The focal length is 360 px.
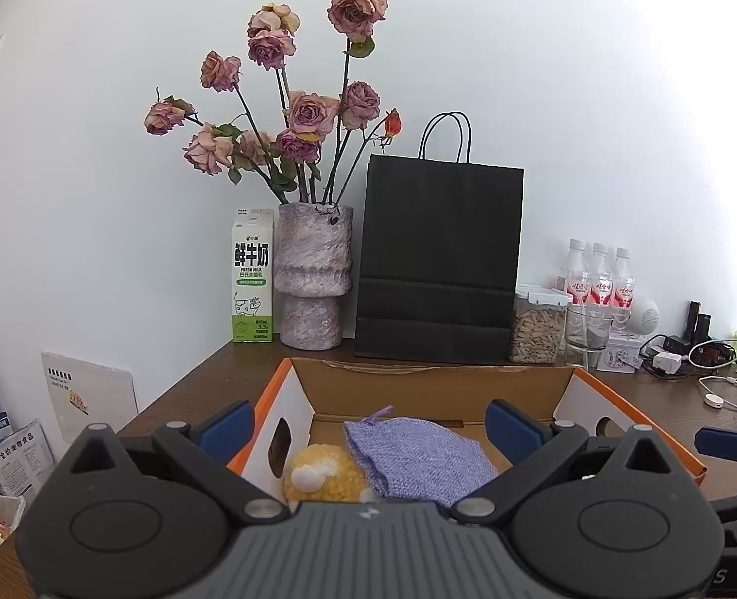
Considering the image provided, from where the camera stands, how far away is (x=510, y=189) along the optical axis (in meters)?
0.529

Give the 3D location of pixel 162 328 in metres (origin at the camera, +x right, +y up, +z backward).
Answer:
(-0.470, -0.063, -0.735)

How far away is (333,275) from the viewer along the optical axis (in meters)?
0.579

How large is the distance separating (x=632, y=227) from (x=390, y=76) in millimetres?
600

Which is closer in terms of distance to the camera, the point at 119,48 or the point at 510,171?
the point at 510,171

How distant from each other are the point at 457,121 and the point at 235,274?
1.574ft

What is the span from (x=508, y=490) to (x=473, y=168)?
560 millimetres

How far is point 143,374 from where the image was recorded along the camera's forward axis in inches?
30.04

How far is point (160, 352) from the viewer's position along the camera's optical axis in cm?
74.7

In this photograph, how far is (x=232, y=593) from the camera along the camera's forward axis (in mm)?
35

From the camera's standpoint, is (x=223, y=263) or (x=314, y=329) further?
(x=223, y=263)

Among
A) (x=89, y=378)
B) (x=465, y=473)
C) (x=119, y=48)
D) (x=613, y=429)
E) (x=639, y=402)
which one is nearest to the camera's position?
(x=465, y=473)

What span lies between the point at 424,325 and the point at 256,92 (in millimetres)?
566

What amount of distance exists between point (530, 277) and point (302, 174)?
1.524 ft

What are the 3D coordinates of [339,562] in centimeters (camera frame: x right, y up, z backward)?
(-0.4, -4.0, -4.4)

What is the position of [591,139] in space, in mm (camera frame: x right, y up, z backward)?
(465, 340, -604)

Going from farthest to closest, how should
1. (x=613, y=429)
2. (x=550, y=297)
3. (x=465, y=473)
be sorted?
1. (x=550, y=297)
2. (x=613, y=429)
3. (x=465, y=473)

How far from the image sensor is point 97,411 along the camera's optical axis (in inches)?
31.27

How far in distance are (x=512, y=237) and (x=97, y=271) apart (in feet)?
3.036

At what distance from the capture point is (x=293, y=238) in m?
0.562

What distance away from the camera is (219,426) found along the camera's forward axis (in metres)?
0.109

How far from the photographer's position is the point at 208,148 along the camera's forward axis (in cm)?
43.4

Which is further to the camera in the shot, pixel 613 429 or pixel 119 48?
pixel 119 48
